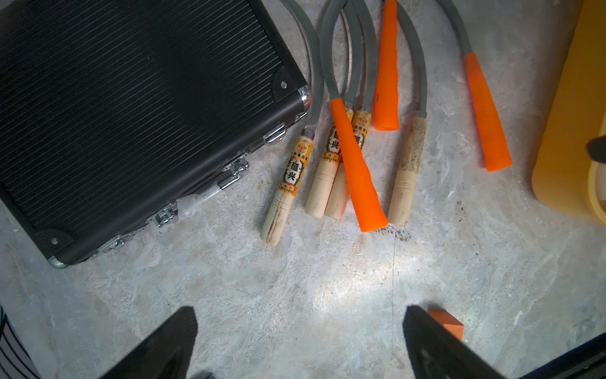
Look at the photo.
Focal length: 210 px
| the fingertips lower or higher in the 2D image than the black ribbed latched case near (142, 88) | lower |
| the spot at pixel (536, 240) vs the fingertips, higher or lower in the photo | higher |
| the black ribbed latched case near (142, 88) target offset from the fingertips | 14.4 cm left, 8.0 cm up, 15.3 cm forward |
